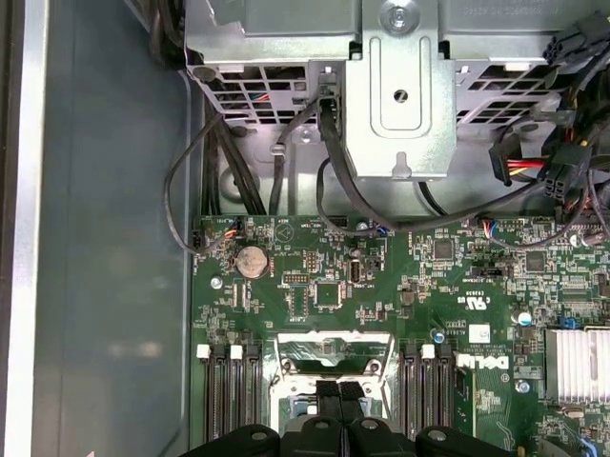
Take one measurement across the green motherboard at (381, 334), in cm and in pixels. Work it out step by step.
Real span ≈ 22.6 cm
Endpoints: (192, 329), (546, 339)
Span in pixels = √((546 − 192)² + (339 − 329)²) = 354 px
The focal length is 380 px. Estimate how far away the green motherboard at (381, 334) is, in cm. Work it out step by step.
Distance from the camera = focal length × real span / span in pixels = 380 × 22.6 / 354 = 24.3 cm
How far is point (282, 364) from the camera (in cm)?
24.1
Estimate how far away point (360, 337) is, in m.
0.24
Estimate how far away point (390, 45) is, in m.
0.17
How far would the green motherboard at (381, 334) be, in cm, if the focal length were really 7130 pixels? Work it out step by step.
Distance from the camera = focal length × real span / span in pixels = 7130 × 22.6 / 354 = 455.2 cm
